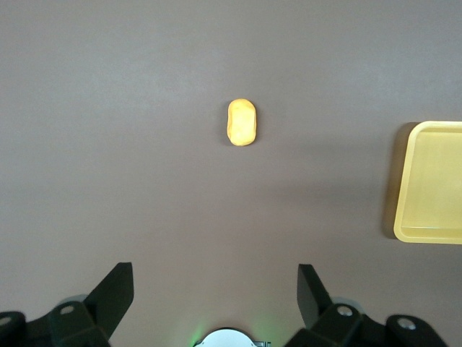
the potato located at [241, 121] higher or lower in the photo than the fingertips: higher
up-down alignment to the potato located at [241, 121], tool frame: up by 5.3 in
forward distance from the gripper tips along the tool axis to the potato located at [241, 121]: 15.2 in
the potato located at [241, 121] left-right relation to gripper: right
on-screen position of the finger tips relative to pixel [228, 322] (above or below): above
